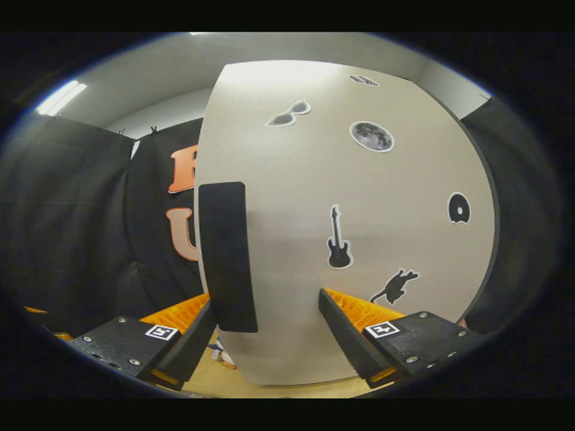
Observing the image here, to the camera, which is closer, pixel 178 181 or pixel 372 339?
pixel 372 339

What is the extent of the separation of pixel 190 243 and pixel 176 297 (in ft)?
1.11

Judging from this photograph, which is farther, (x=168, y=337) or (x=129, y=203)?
(x=129, y=203)

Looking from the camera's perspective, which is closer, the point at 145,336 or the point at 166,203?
the point at 145,336

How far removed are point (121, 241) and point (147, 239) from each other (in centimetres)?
19.9

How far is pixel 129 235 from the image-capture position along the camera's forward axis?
0.80 meters

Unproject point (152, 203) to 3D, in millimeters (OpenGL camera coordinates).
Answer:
(-739, 83, -853)

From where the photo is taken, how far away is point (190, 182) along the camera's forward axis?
796 mm

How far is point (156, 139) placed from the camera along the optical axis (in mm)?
879

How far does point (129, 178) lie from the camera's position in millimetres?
811

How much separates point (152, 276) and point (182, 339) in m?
1.03

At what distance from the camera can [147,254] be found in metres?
0.82

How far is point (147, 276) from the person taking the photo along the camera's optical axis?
0.77 metres

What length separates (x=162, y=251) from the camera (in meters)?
0.83

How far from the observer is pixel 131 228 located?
800 millimetres

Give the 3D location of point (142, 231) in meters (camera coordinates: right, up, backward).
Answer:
(-0.799, -0.099, -0.824)

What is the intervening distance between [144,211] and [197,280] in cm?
53.2
